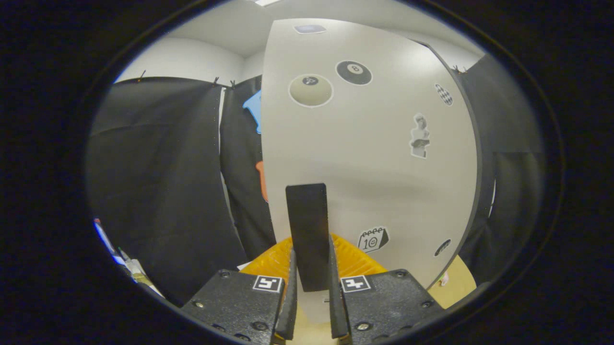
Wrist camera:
<question>I'm wondering how far the dark flat handle at 307,230 is from the pale shoe cabinet door at 369,158. (Unit: mm) Roughly is fine. Answer in JSON.</question>
<answer>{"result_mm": 111}</answer>
<question>I'm wondering how far the surface at 392,132 is from the surface at 313,235. (Unit: mm) Roughly is fine. Answer in JSON.</question>
<answer>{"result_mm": 161}</answer>
<question>I'm wondering how far the surface at 407,183 is from the surface at 367,145. (Unit: mm) Roughly is fine. Answer in JSON.</question>
<answer>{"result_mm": 77}</answer>
<question>I'm wondering how far the surface at 368,226 is from the surface at 204,142. (Unit: mm) Roughly is fine. Answer in JSON.</question>
<answer>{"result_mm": 1121}</answer>
<question>what is distance of the dark flat handle at 307,230 to the camera
(Unit: mm) Roughly is fine. Answer in JSON.</question>
<answer>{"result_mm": 123}</answer>
<question>Tell me how far into the scene the surface at 368,226 sits, measured from the camera. (Unit: mm) Roughly is fine. Answer in JSON.</question>
<answer>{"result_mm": 176}</answer>
<question>Is the pale shoe cabinet door at 369,158 less than 400 mm away from where the picture was taken? Answer in JSON.</question>
<answer>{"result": true}</answer>
<question>camera to the surface at 313,235 longer than camera to the surface at 204,142? Answer in JSON.</question>
<answer>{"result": false}</answer>
